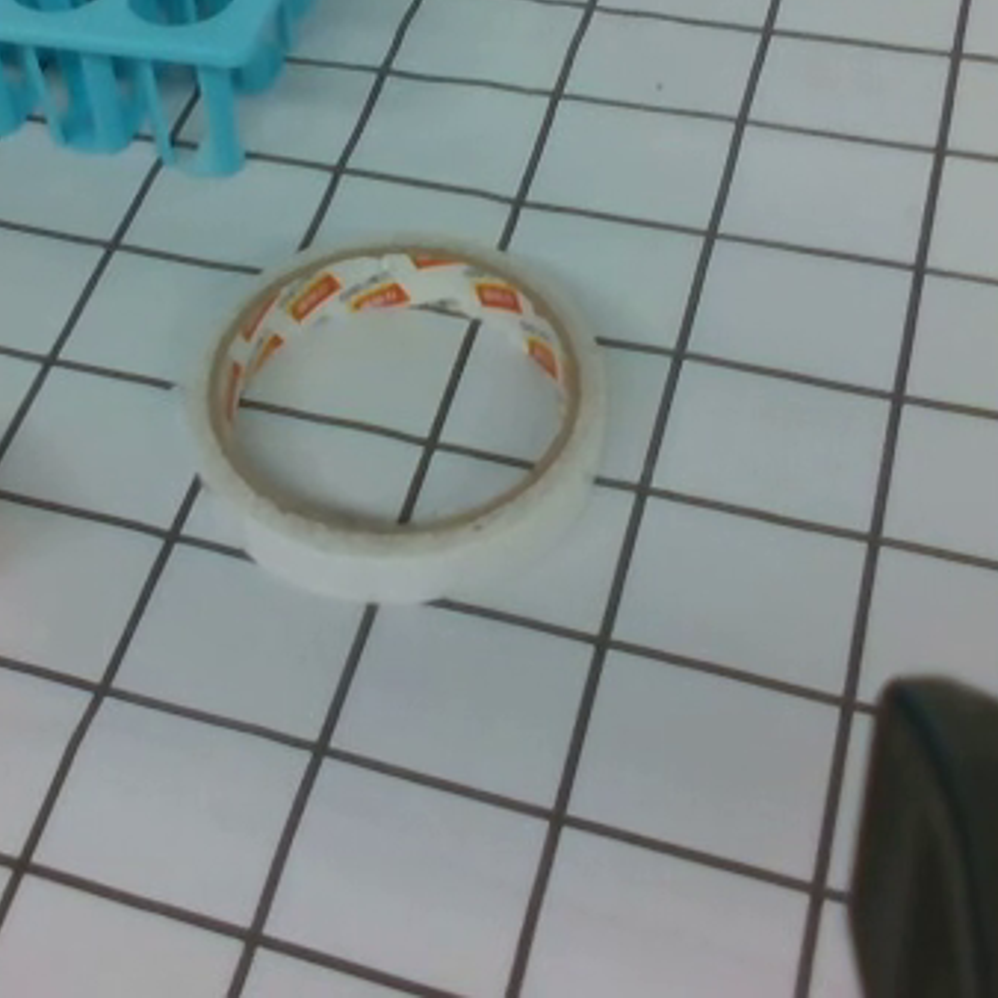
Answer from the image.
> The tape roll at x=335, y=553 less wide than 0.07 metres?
no
